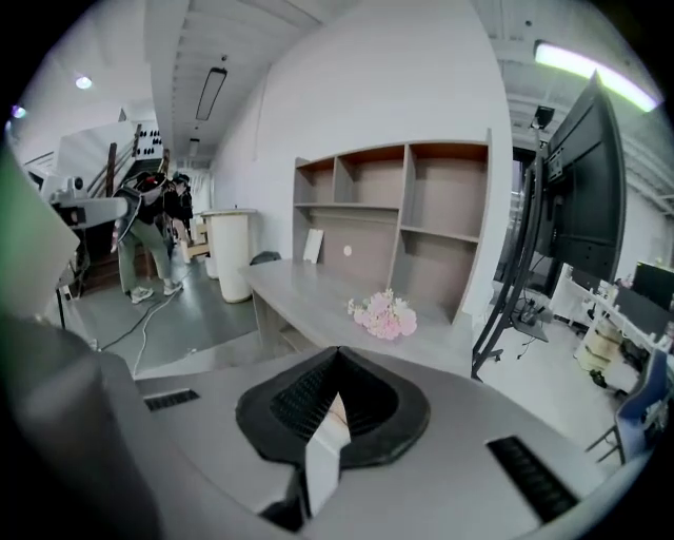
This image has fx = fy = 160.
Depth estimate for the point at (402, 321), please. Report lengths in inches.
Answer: 14
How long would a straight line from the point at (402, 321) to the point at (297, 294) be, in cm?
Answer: 39
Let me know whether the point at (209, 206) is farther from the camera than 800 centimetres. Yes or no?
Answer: no
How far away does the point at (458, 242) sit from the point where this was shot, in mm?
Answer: 490
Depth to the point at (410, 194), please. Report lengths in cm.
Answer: 50
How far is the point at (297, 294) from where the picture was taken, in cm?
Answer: 58
